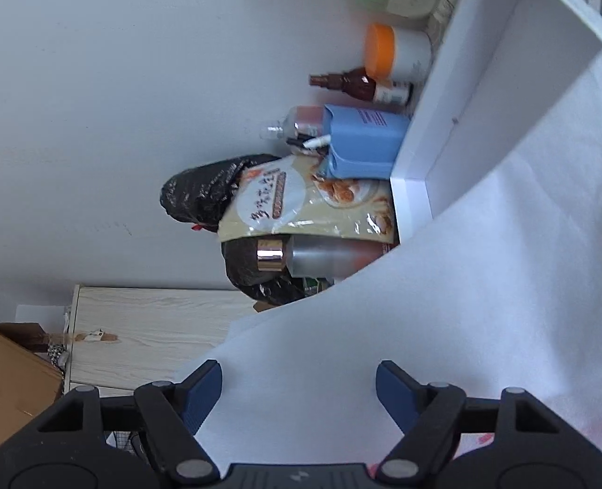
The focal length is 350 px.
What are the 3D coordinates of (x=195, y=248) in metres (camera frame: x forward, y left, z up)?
(0.933, 0.290, -0.007)

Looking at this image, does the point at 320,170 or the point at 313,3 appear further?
the point at 320,170

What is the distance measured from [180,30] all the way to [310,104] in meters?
0.20

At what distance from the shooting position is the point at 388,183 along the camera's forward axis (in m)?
0.41

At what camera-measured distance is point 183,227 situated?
82.5cm

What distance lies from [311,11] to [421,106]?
0.18 meters

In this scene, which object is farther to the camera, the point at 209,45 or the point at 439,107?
the point at 209,45

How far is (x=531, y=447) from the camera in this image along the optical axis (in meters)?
0.05

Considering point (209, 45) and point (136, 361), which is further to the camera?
point (136, 361)

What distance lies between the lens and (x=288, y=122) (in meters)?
0.45

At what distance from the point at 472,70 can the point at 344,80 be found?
0.20m

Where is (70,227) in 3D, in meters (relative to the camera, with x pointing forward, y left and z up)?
(0.794, 0.616, 0.064)

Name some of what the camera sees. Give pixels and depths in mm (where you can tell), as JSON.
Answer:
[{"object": "cardboard box", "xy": [5, 383], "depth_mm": 901}, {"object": "bag", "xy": [460, 289]}, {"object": "wooden cabinet", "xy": [146, 332], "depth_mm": 1176}]

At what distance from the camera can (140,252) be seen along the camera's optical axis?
3.140 feet

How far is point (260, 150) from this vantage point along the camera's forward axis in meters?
0.55

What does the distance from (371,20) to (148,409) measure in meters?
0.41

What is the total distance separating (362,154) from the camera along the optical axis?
36.7 centimetres

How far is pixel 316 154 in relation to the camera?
44.4 cm
